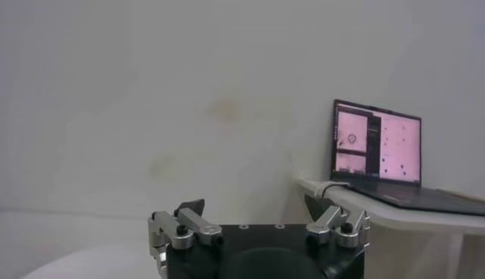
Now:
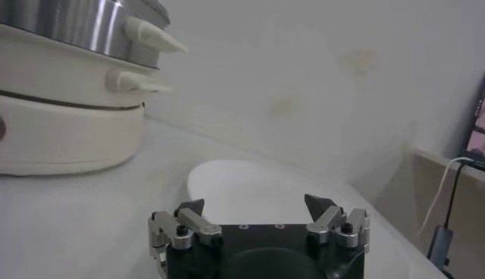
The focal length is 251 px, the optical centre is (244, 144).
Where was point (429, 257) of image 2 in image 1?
out of view
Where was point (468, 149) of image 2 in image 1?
[337, 169]
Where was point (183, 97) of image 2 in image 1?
[44, 175]
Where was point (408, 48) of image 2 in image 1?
[267, 91]
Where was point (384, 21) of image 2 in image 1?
[241, 71]
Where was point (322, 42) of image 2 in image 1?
[188, 96]
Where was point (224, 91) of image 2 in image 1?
[94, 159]
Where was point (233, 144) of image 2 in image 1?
[115, 213]
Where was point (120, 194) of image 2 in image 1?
out of view
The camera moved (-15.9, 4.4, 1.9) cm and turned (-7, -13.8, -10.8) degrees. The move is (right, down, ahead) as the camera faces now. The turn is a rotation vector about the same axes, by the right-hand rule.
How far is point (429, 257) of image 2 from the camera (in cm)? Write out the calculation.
In image 1: out of view, so can't triangulate
Depth by eye ≈ 50.7 cm
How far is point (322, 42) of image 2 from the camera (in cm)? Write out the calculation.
In image 1: (188, 96)
Lens distortion: small
With the camera's turn undone = (188, 96) rotated by (7, 13.8, 10.8) degrees = (261, 60)
Shift in x = 261 − 322 = -61 px
Pixels from centre = 261 − 244 = 17 px
Depth = (focal length × move right − pixels from centre × move ahead) / shift = (251 × (-15.9) − 17 × 1.9) / (-61) = (-3990.9 − 32.3) / (-61) = -4023.2 / (-61) = 66.0 cm
